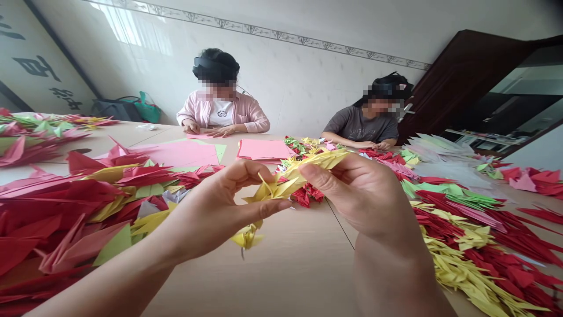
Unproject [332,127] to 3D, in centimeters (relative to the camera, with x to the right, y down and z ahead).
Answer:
(40.4, -30.7, 100.0)

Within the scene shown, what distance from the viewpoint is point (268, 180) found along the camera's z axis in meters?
0.14

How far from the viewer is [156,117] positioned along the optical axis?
1.71 metres

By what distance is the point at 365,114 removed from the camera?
0.96m

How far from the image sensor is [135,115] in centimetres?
147.3

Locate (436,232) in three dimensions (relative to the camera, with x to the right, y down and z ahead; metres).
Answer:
(0.388, 0.237, 0.335)

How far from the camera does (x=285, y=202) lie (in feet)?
0.43

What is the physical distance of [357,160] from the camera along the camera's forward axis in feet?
0.39

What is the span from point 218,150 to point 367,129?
1055mm

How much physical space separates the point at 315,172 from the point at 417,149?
46.57 inches

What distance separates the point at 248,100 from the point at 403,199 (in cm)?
96.6

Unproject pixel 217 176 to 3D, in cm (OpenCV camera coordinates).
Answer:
(-5.4, 2.0, 12.4)

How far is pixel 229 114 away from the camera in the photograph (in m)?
0.85

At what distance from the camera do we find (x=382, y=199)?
0.337 ft

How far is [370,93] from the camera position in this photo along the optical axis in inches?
35.15
